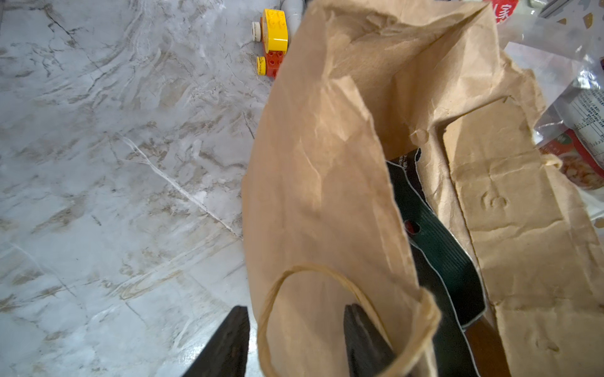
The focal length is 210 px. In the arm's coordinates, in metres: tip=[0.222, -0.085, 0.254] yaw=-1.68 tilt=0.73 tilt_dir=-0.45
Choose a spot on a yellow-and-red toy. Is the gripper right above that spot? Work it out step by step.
Yellow-and-red toy: pixel (269, 30)
Spot straight below the gripper: (253, 265)
Error right in the picture ≈ 0.004 m
Error up in the picture ≈ 0.330 m
Picture right, in the arm's axes = (cos(yaw), sin(yaw)) = (cos(-1.68), sin(-1.68)) = (-0.109, -0.994)
Picture up, in the arm's axes = (-sin(yaw), cos(yaw)) = (0.994, -0.109)
Move = error right · picture right + error up · picture up = 0.004 · (-0.109, -0.994) + 0.330 · (0.994, -0.109) = (0.328, -0.040) m
Target = tip + move = (0.222, -0.085) + (0.328, -0.040) = (0.550, -0.125) m
Distance to move = √(0.328² + (-0.040)²) = 0.330 m
Lined up (within 0.02 m)? 0.330 ≥ 0.02, so no
